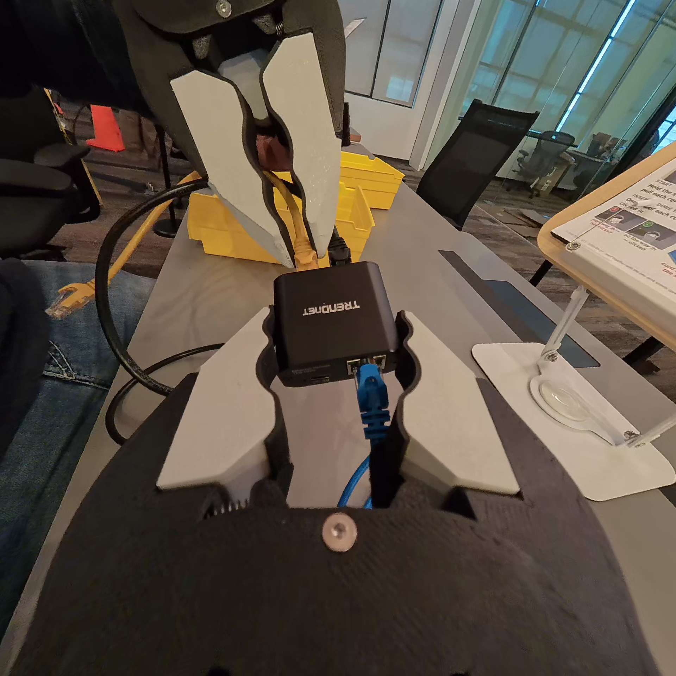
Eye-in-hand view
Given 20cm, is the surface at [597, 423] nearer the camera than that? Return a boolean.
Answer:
False
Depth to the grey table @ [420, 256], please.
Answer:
66.0cm
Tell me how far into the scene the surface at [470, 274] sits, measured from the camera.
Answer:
63.6cm
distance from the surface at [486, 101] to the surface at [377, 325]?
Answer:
627.1cm
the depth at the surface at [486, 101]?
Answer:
453.8cm
